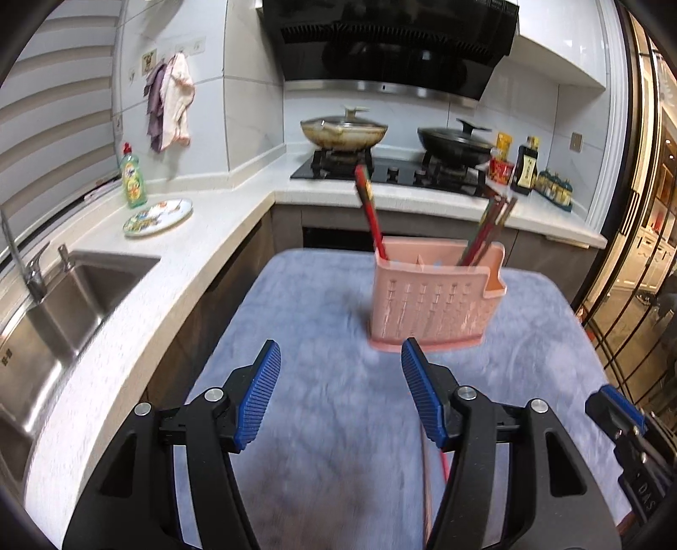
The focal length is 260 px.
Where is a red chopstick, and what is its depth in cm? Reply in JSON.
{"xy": [363, 184], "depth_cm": 27.6}
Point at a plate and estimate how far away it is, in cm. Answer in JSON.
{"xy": [156, 218], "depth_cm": 54.1}
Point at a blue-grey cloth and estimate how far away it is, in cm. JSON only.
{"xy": [330, 472], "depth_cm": 21.9}
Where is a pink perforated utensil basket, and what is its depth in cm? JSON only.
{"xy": [433, 300], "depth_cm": 30.0}
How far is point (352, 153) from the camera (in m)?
0.913
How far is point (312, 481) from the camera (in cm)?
20.9
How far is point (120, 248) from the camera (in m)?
0.441
